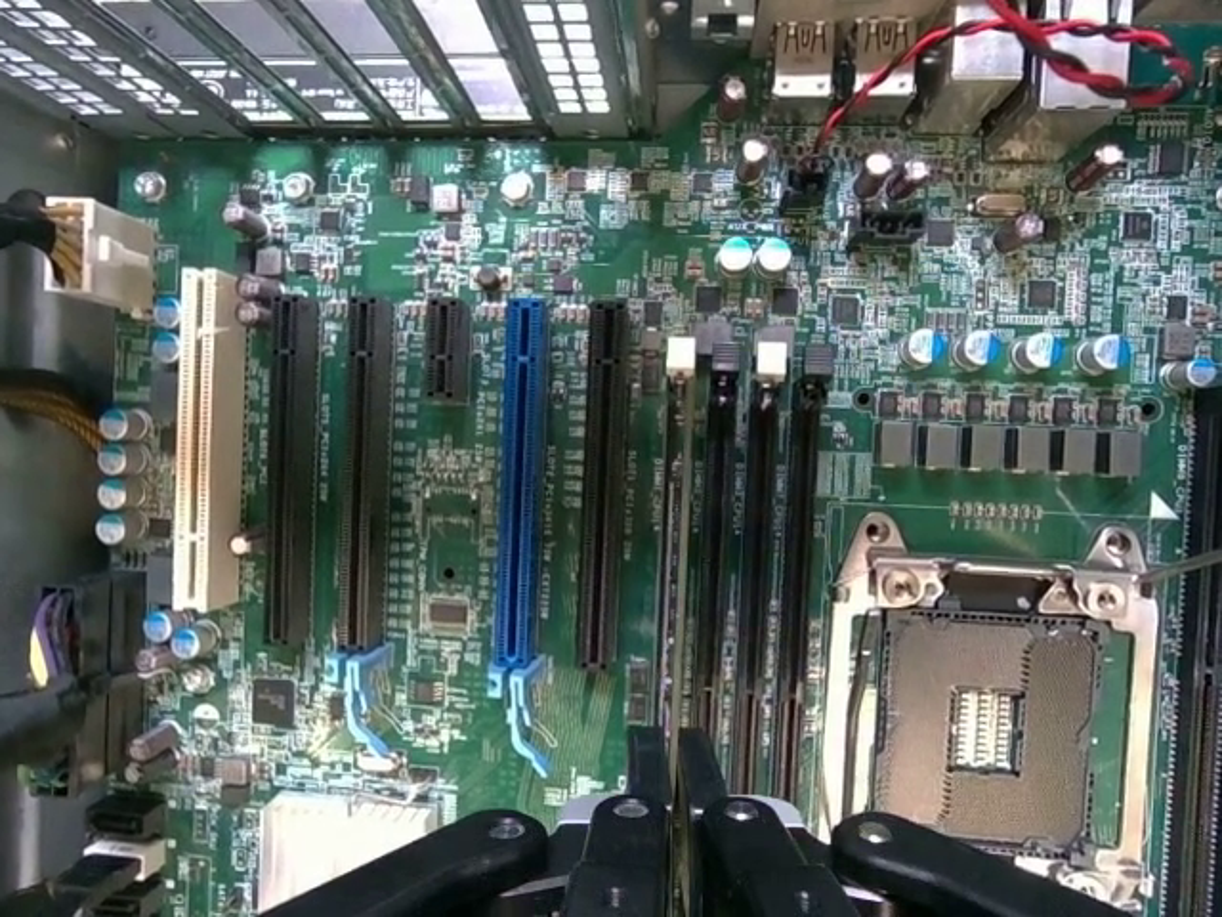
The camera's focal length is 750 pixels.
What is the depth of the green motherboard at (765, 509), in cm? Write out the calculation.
Real size ≈ 22.1 cm
Edge pixels: (294, 511), (1187, 508)
Apparent size = √((1187 − 294)² + (511 − 508)²) = 893 px
Distance from the camera = focal length × real size / apparent size = 750 × 22.1 / 893 = 18.6 cm
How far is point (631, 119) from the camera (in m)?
0.179
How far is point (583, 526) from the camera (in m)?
0.188
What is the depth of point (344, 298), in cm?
19.7
